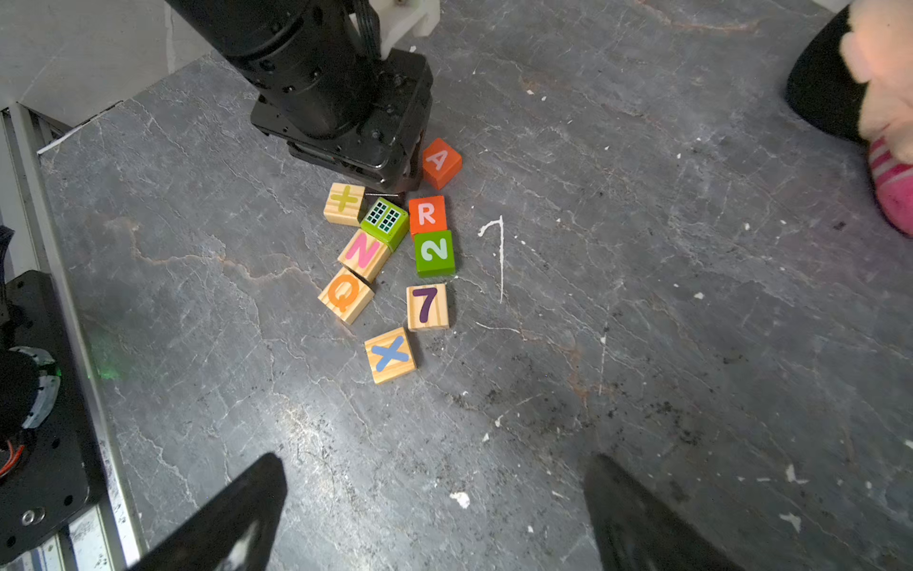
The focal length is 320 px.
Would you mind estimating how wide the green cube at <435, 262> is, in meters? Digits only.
0.029

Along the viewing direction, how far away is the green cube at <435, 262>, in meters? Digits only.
0.241

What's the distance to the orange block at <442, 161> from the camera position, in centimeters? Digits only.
26.7

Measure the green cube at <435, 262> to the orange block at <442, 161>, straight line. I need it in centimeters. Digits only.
8.5

